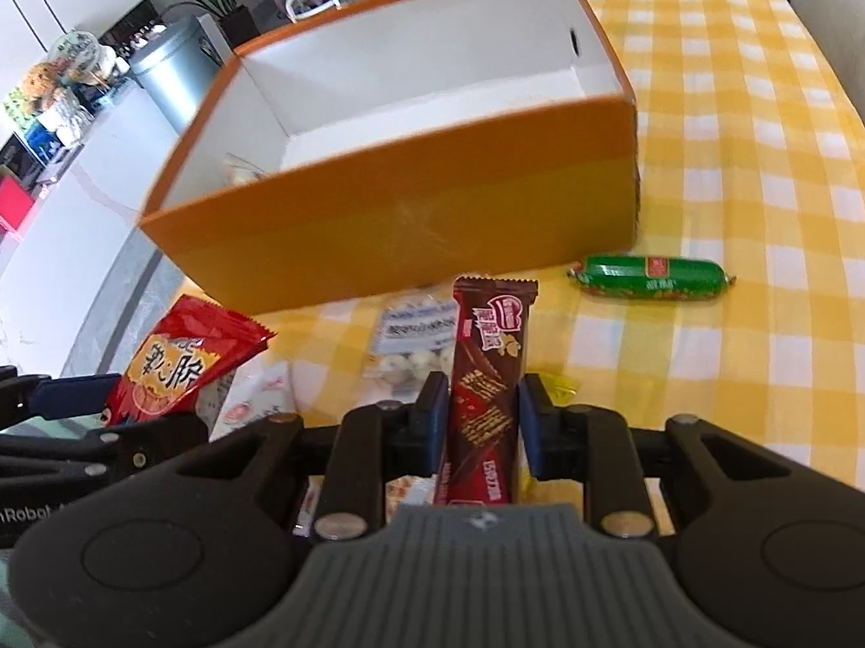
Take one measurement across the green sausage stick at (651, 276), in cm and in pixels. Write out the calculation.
Real size ≈ 2.3 cm
Endpoints: (650, 299), (652, 257)
Apparent size = √((652 − 650)² + (299 − 257)²) = 42 px
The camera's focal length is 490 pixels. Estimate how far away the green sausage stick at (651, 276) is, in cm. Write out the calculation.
Distance = focal length × real size / apparent size = 490 × 2.3 / 42 = 26.8 cm
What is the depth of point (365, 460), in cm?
7.5
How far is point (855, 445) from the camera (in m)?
0.187
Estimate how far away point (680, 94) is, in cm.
36.5
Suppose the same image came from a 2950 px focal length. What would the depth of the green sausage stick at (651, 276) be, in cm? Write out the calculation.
Distance = focal length × real size / apparent size = 2950 × 2.3 / 42 = 161.5 cm
